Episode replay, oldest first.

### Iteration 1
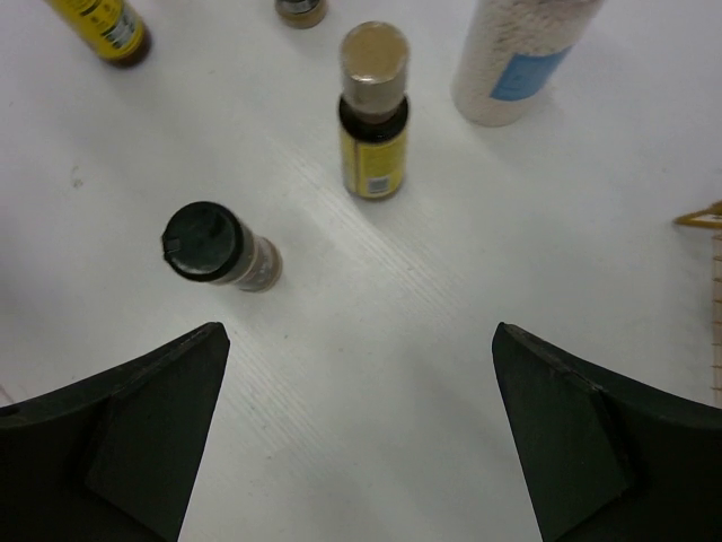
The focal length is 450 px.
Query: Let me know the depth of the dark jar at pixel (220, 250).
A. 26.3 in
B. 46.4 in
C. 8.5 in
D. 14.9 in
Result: C. 8.5 in
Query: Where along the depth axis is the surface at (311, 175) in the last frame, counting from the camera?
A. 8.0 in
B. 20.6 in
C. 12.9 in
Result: C. 12.9 in

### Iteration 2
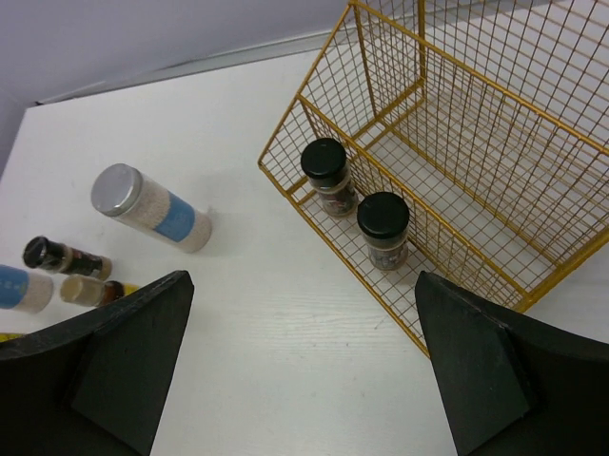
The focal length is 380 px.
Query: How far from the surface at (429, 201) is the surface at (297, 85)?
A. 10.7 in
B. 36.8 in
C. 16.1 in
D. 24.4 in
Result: A. 10.7 in

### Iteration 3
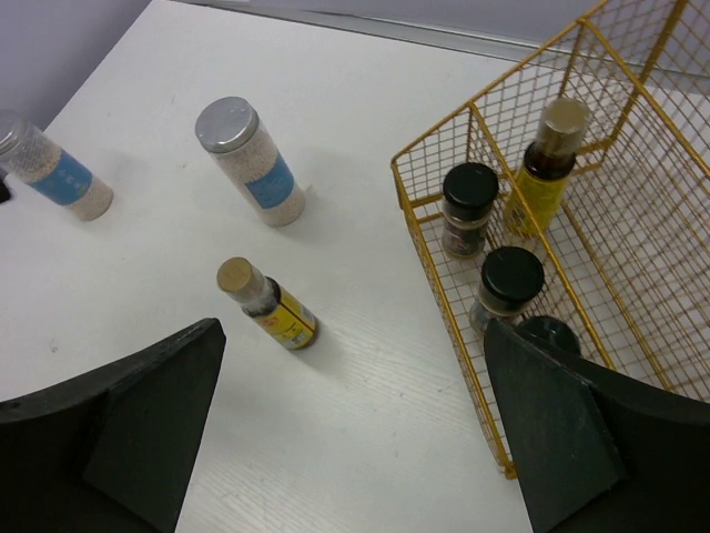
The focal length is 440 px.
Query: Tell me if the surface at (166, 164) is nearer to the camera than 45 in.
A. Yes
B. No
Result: A. Yes
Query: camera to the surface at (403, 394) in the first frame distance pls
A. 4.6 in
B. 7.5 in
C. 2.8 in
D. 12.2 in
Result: D. 12.2 in
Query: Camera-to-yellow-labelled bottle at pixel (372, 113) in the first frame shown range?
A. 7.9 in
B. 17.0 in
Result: A. 7.9 in
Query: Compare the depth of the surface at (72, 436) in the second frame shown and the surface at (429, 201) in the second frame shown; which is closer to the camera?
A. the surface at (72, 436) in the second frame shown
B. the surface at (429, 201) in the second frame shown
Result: A. the surface at (72, 436) in the second frame shown
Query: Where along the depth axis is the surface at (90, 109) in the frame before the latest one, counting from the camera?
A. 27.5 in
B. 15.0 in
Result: A. 27.5 in
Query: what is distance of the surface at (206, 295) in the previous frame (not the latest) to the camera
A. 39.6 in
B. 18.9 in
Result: B. 18.9 in
